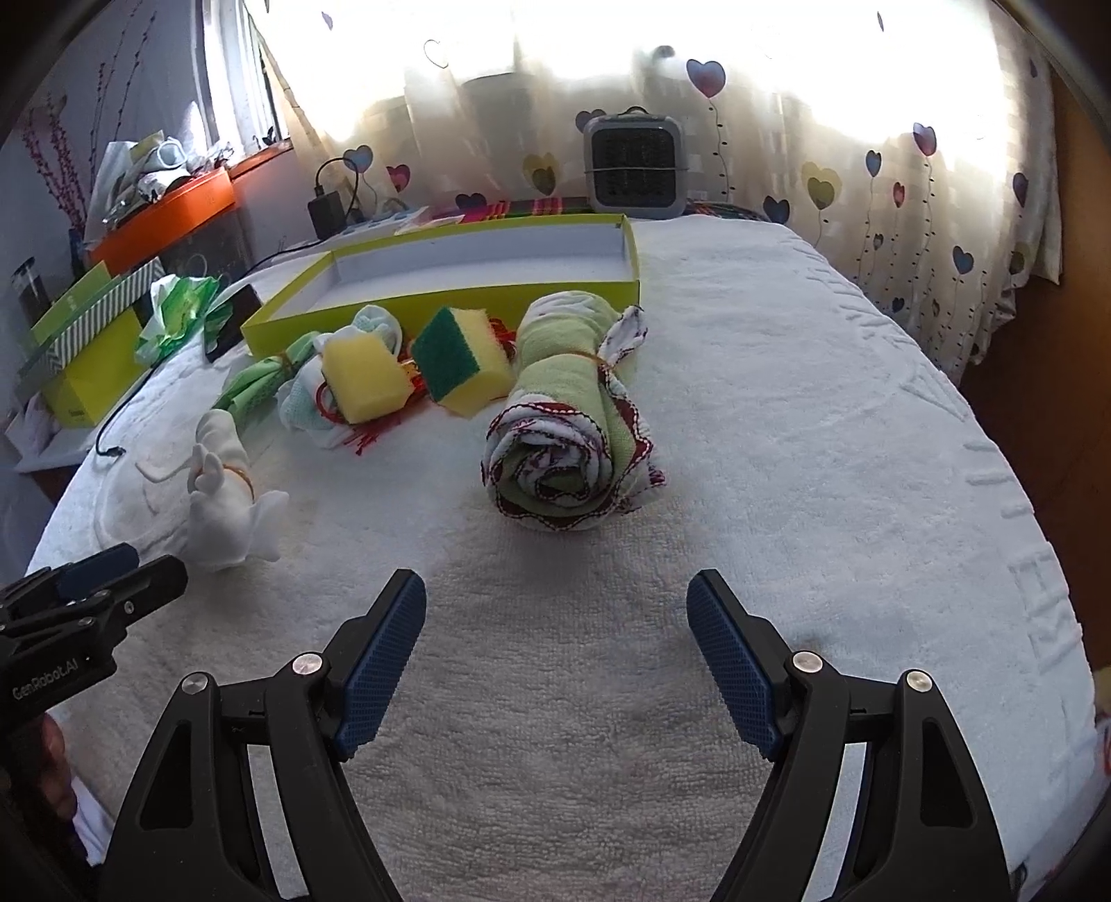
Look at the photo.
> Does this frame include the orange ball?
Nope.
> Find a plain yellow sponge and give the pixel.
<365, 379>
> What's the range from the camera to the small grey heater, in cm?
~39 cm.
